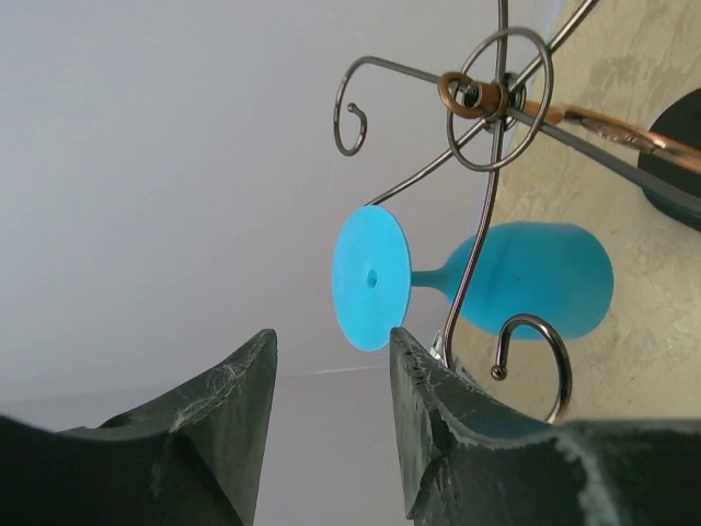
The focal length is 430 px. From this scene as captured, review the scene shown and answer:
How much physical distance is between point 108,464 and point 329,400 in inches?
23.47

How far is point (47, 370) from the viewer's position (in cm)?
50.5

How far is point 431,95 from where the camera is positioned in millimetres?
522

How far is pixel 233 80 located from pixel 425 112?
233 mm

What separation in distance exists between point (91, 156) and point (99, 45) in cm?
10.3

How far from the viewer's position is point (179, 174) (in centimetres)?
45.8

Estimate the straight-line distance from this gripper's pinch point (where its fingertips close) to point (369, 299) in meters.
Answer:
0.078

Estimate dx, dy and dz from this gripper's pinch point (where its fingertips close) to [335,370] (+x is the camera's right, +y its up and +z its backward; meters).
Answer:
(-0.024, -0.142, -0.534)

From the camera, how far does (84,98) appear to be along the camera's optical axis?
0.395 m

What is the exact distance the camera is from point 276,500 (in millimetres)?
462

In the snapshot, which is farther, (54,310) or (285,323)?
(285,323)

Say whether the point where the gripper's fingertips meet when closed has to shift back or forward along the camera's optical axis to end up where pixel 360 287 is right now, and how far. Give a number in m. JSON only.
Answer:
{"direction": "forward", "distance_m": 0.085}

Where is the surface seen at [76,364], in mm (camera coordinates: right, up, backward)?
(-341, -119, -513)

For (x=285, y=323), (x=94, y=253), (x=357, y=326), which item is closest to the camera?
(x=357, y=326)

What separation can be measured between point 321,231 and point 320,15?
0.245 meters

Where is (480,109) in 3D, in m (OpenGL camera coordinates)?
(0.049, 0.062, -0.168)

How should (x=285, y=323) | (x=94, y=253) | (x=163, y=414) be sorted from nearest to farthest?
(x=163, y=414) < (x=94, y=253) < (x=285, y=323)

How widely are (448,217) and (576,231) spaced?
1.153 feet

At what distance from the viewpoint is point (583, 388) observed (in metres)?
0.483

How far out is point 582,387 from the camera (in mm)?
484

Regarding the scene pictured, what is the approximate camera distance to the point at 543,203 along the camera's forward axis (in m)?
0.531

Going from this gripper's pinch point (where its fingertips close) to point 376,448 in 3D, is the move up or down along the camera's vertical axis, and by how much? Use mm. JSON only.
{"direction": "down", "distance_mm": 214}

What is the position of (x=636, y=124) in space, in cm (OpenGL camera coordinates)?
(28.5, 14.4, -42.8)

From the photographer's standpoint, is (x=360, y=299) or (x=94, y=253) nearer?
(x=360, y=299)

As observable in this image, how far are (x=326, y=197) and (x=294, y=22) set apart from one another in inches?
7.70

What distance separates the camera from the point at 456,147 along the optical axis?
0.194 m

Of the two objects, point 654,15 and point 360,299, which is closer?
point 360,299
